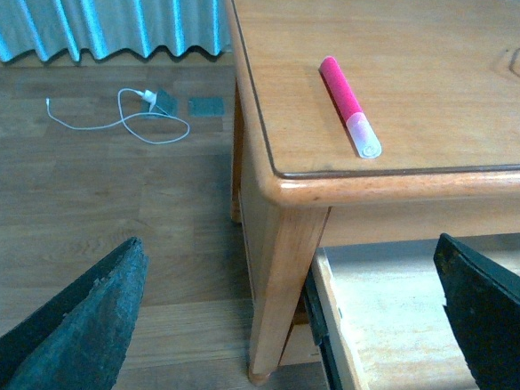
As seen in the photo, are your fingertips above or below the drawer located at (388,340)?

above

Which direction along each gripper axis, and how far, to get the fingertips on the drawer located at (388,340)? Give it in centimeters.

13.2 centimeters to the right, 25.7 centimeters down and 15.3 centimeters forward

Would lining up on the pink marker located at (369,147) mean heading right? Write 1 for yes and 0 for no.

1

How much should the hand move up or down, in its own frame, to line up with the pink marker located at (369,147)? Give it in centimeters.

4.2 centimeters down

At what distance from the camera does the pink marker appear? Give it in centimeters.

~26.1 centimeters

